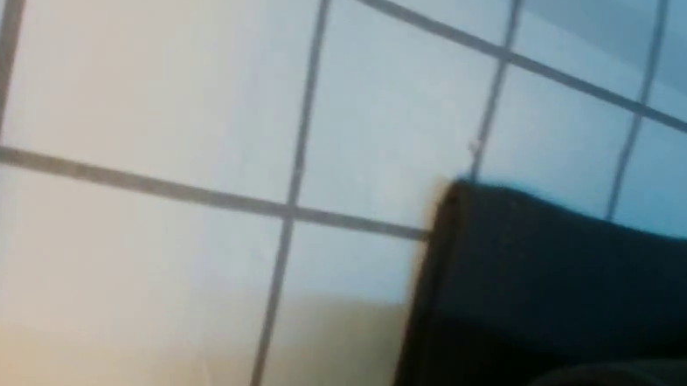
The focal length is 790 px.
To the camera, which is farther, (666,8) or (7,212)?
(666,8)

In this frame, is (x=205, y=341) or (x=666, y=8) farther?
(x=666, y=8)

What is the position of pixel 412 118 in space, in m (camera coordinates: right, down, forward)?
(0.014, -0.015, 0.164)

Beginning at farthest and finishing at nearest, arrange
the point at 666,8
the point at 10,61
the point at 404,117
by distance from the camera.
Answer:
the point at 666,8 > the point at 404,117 > the point at 10,61

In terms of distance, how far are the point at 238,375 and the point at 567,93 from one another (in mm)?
103

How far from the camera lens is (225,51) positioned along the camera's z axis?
5.51 inches

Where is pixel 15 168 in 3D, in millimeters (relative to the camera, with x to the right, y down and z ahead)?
(-49, -3, 121)

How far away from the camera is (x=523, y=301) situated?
17.7 centimetres

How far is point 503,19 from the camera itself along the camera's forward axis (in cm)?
17.5

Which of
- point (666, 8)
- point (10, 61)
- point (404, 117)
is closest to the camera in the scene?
point (10, 61)

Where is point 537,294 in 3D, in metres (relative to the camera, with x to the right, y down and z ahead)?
(0.045, 0.023, 0.179)

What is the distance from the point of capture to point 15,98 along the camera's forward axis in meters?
0.12

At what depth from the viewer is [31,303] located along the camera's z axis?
0.404 feet

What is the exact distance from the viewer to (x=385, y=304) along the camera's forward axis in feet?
0.53

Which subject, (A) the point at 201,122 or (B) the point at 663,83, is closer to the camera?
(A) the point at 201,122

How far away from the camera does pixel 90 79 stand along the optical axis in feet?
0.42

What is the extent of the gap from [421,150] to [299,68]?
3.3cm

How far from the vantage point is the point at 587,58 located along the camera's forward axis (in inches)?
7.51

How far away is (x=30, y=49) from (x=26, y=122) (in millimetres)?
11

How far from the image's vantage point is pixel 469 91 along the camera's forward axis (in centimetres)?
17.2

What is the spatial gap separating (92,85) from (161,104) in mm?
11
